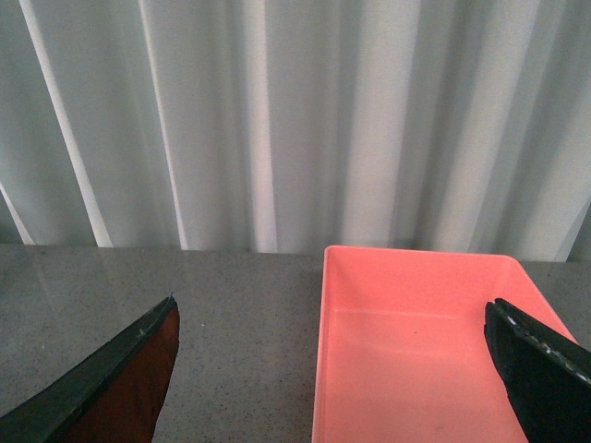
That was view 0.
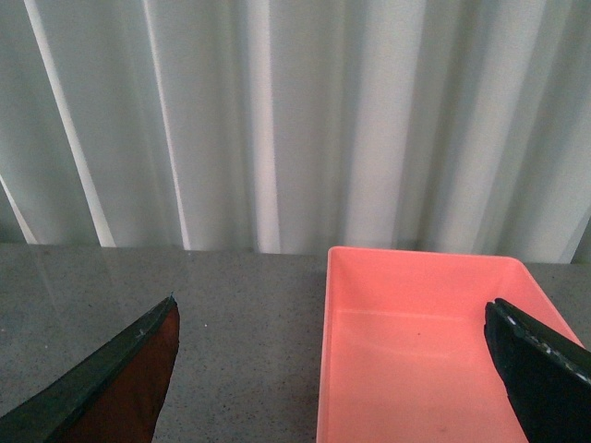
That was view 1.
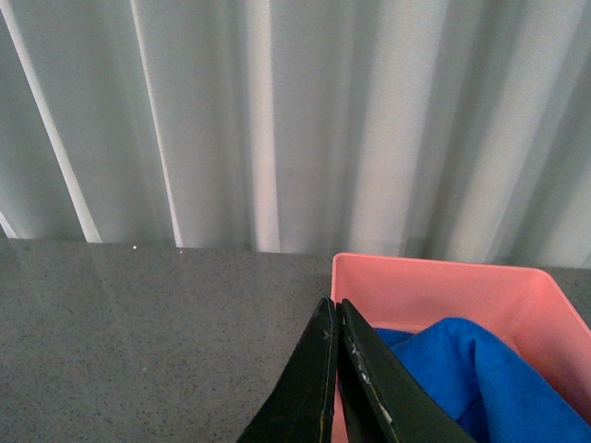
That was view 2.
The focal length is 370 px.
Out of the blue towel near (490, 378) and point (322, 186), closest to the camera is the blue towel near (490, 378).
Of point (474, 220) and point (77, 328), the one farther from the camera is point (474, 220).
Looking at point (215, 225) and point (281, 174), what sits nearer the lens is point (281, 174).
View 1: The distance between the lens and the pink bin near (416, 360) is 455 millimeters.
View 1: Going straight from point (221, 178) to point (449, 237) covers 402 millimeters.
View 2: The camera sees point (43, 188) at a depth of 615 millimeters.
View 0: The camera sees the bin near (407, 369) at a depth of 444 millimeters.
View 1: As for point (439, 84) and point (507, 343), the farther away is point (439, 84).
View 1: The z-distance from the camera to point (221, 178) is 627 millimeters.
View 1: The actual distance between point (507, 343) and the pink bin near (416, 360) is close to 403 millimeters.
